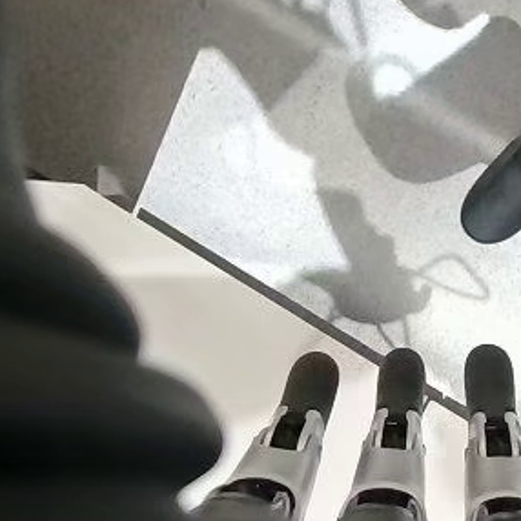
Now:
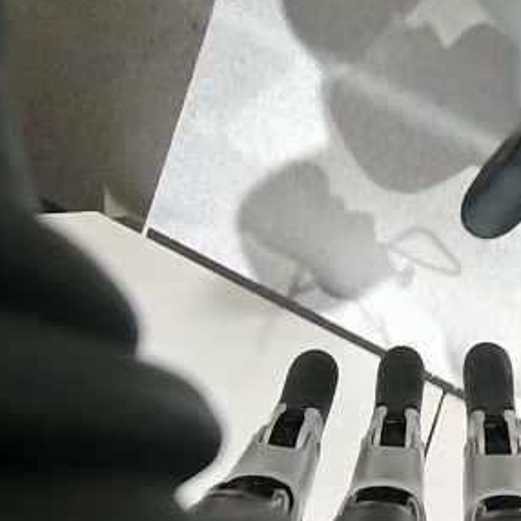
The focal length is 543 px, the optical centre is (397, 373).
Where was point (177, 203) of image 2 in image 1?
[171, 184]
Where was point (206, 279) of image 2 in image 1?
[190, 262]
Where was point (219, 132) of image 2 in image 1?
[219, 115]
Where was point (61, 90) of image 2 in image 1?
[62, 62]
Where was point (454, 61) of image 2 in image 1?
[466, 56]
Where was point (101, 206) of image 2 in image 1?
[93, 184]
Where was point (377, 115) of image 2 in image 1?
[383, 108]
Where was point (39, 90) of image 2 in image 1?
[40, 61]
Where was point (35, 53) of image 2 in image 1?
[40, 24]
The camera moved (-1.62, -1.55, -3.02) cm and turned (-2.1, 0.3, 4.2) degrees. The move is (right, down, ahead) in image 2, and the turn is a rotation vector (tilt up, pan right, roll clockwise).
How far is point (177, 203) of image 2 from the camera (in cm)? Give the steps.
In image 1: (171, 184)
Lens distortion: small
Corrected for the turn = (171, 184) rotated by (2.1, -0.3, -4.2) degrees = (150, 178)
Parallax in x = 150 − 177 = -27 px
Pixels from centre = 150 − 397 = -247 px
Depth = (focal length × move right − pixels from centre × move ahead) / parallax = (543 × (-1.62) − (-247) × (-3.02)) / (-27) = (-879.66 − 745.94) / (-27) = -1625.6 / (-27) = 60.2 cm
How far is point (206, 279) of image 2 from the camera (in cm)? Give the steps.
In image 1: (190, 262)
Lens distortion: small
Corrected for the turn = (190, 262) rotated by (2.1, -0.3, -4.2) degrees = (177, 257)
Parallax in x = 177 − 206 = -29 px
Pixels from centre = 177 − 397 = -220 px
Depth = (focal length × move right − pixels from centre × move ahead) / parallax = (543 × (-1.62) − (-220) × (-3.02)) / (-29) = (-879.66 − 664.4) / (-29) = -1544.06 / (-29) = 53.2 cm
